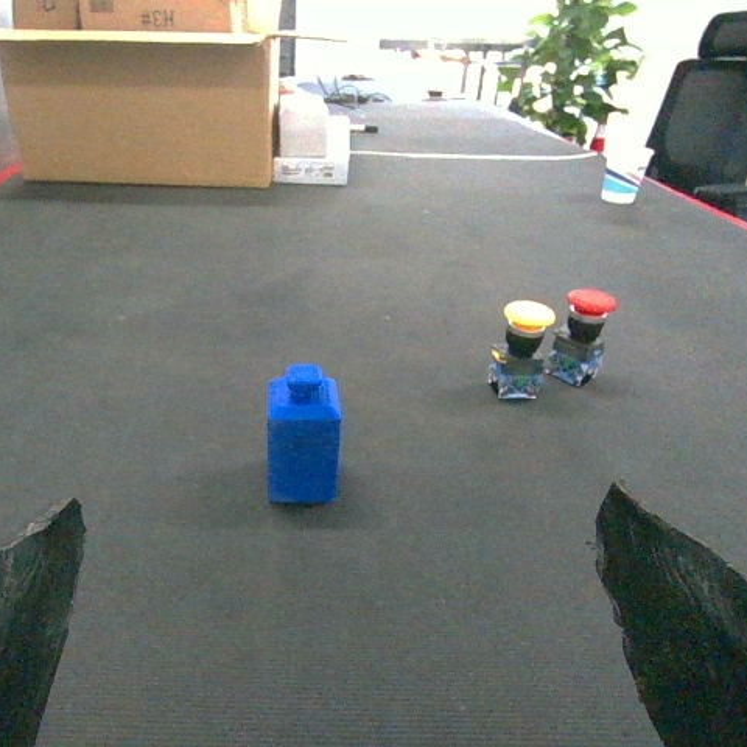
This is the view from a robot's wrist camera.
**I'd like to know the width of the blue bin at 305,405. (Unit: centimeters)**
About 4 centimeters across.

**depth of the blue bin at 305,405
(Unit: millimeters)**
It's about 391 millimeters away.

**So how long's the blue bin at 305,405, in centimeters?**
Roughly 9 centimeters.

